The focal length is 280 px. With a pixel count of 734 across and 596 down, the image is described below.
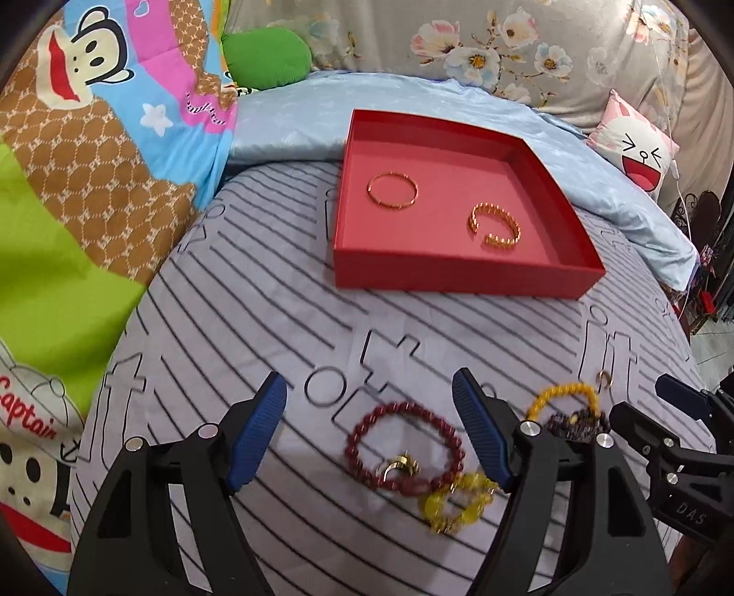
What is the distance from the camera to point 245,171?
35.0 cm

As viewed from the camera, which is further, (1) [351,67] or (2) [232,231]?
(1) [351,67]

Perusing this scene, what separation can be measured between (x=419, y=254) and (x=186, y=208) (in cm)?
27.4

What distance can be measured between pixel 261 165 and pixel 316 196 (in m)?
0.135

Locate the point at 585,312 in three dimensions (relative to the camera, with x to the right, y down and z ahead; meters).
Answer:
(0.213, 0.014, 0.215)

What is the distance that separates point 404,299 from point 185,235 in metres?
0.239

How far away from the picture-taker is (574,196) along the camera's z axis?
35.2 centimetres

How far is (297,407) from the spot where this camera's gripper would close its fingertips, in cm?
5.6

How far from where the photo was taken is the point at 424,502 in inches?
4.82

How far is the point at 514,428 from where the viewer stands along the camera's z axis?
73mm

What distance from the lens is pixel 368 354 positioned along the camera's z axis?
181 millimetres

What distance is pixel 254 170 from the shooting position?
0.345 m

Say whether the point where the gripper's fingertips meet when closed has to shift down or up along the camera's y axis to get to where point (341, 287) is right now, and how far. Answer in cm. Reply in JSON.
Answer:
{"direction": "up", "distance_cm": 4.3}

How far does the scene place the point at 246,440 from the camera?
7.2cm

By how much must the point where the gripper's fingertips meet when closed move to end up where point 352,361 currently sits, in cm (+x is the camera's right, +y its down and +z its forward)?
(-0.9, 0.6, 4.6)

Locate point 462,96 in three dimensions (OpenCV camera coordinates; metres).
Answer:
(0.325, -0.685, 0.739)

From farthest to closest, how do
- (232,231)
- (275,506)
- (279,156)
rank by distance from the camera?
(279,156) → (232,231) → (275,506)

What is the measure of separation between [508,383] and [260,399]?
0.158 metres

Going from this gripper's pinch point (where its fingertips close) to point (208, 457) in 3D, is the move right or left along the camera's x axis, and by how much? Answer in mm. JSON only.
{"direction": "left", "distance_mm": 43}

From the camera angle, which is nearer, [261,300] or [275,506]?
[275,506]

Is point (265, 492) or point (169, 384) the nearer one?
point (265, 492)

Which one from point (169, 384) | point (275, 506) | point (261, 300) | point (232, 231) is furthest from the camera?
point (232, 231)

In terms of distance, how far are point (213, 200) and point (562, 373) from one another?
40.5 centimetres

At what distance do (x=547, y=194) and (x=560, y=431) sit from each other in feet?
0.867

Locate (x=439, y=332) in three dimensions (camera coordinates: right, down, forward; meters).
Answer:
(0.051, 0.024, 0.194)

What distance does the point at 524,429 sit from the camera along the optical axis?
68 mm

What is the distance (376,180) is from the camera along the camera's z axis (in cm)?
29.0
